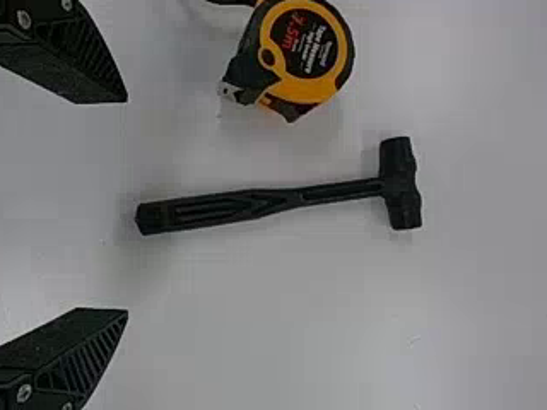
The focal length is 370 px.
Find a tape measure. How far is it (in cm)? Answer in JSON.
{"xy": [289, 65], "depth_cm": 23.0}
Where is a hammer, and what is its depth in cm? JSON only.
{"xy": [185, 214], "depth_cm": 23.5}
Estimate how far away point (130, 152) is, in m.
0.241
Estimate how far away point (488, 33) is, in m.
0.335
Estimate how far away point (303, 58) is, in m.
0.233
